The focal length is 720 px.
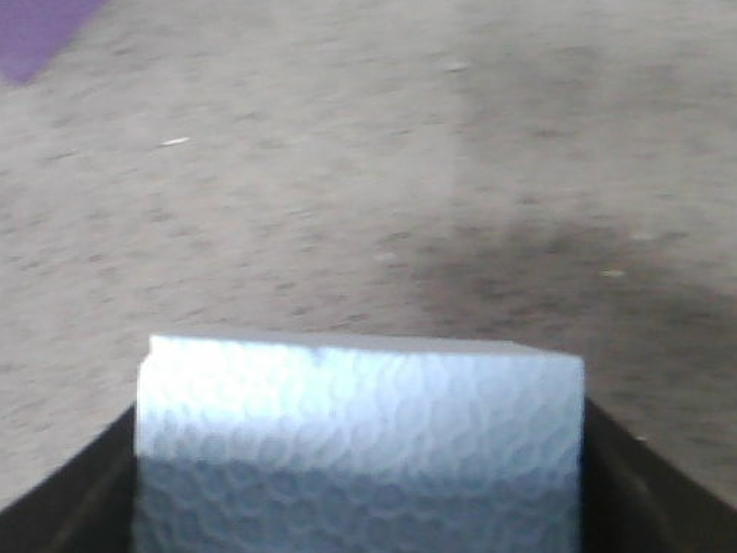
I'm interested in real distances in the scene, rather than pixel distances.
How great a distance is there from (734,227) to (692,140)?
0.031 metres

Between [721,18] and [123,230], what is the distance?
0.699ft

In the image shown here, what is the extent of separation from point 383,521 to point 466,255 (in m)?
0.151

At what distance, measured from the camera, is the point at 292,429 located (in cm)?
9.7

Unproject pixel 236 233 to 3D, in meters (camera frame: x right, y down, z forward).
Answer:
(-0.045, -0.015, 0.246)

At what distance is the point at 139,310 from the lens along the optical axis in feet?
0.807

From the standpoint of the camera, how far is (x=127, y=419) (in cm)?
10.1

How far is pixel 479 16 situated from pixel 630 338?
11.8 cm

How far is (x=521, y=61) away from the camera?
0.244 meters

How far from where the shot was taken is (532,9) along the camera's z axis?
24.5 cm

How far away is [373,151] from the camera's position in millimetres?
245

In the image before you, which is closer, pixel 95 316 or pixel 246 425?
pixel 246 425

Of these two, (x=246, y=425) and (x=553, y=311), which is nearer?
(x=246, y=425)

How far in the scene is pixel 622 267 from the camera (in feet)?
0.767

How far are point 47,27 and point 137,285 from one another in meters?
0.094

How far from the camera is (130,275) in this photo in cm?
24.8

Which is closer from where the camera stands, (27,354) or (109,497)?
(109,497)

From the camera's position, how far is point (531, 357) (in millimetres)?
98

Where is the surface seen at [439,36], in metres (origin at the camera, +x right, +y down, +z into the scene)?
(0.025, -0.083, 0.247)

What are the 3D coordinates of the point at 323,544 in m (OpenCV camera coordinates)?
(-0.006, 0.034, 0.096)

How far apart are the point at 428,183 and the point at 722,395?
4.40 inches
